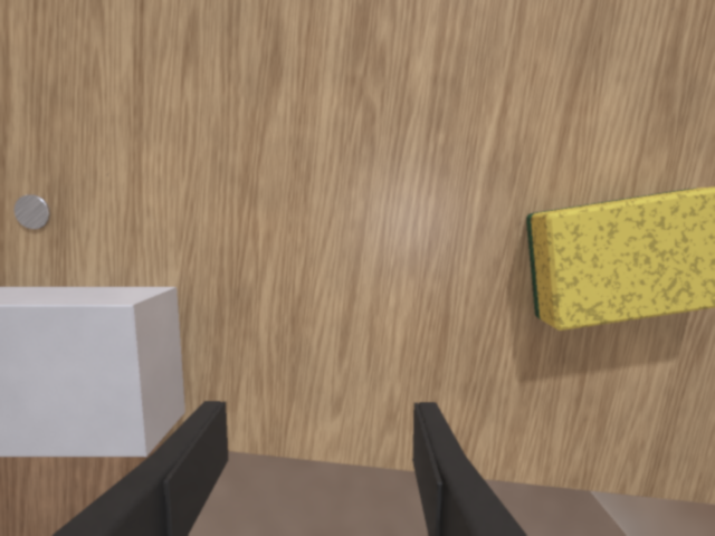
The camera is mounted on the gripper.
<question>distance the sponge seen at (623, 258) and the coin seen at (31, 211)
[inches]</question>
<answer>My estimate is 13.1 inches.</answer>
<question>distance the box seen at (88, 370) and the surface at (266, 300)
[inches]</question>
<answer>My estimate is 3.7 inches.</answer>
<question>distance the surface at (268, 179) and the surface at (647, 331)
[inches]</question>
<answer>My estimate is 9.8 inches.</answer>
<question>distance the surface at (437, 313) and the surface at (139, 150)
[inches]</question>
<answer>My estimate is 7.9 inches.</answer>
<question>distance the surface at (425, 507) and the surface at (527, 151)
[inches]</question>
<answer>My estimate is 7.8 inches.</answer>
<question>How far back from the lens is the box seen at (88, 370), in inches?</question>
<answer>It's roughly 7.6 inches from the lens.</answer>
